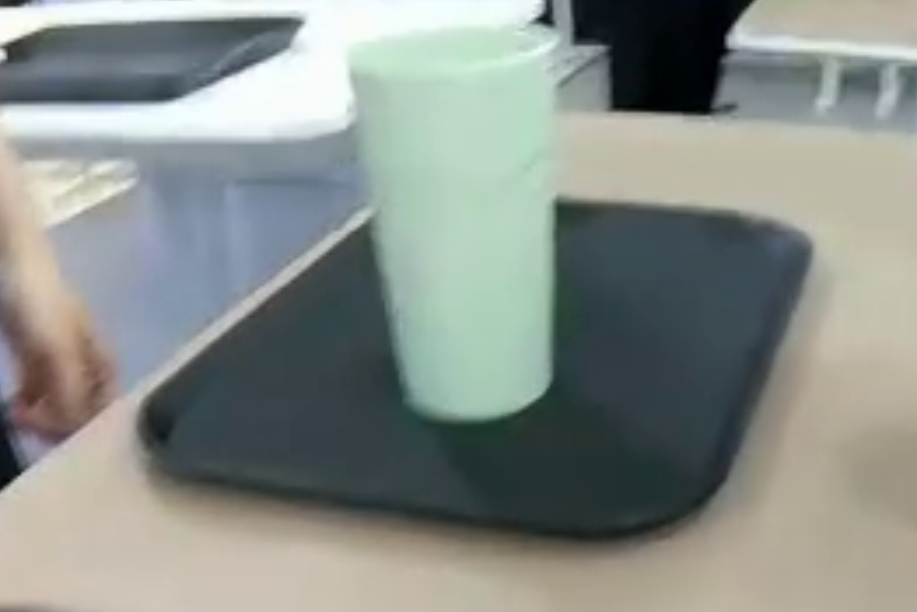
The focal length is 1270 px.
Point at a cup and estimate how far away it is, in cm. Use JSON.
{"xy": [449, 103], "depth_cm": 47.4}
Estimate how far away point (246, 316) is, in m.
0.638
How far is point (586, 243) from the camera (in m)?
0.727
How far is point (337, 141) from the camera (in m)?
1.147
